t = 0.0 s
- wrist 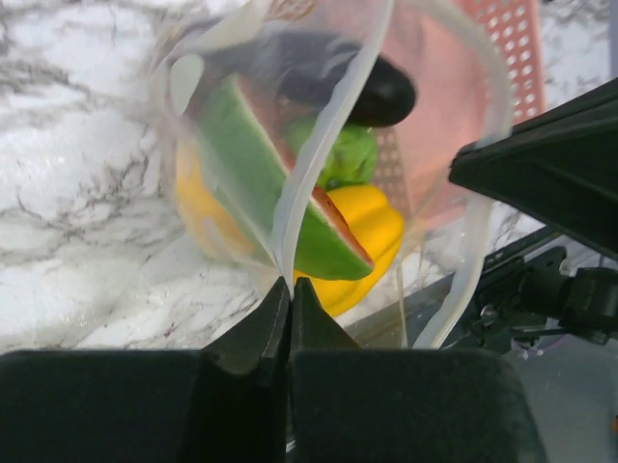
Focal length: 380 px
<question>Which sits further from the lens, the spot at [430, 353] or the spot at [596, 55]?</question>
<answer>The spot at [596, 55].</answer>
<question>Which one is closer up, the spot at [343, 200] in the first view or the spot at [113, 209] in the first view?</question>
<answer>The spot at [343, 200] in the first view.</answer>
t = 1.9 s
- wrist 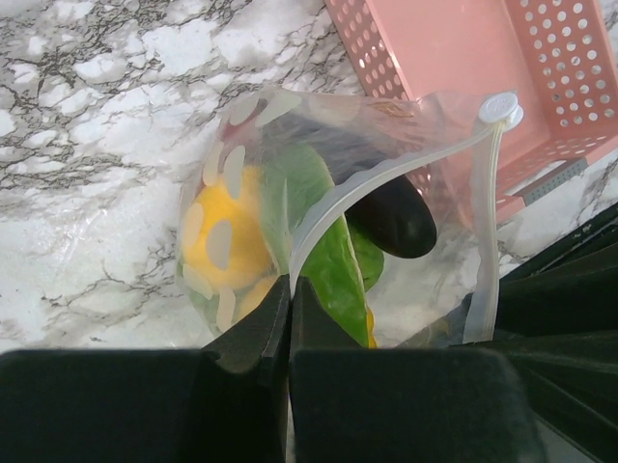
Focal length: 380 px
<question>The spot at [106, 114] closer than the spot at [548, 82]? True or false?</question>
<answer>True.</answer>
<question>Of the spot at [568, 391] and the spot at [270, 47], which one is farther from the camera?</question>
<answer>The spot at [270, 47].</answer>
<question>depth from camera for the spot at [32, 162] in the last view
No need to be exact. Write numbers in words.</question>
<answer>Twelve inches.</answer>
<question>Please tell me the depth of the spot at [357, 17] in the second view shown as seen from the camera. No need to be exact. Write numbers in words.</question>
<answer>Twelve inches.</answer>
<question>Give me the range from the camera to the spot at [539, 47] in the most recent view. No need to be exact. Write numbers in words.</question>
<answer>Sixteen inches.</answer>
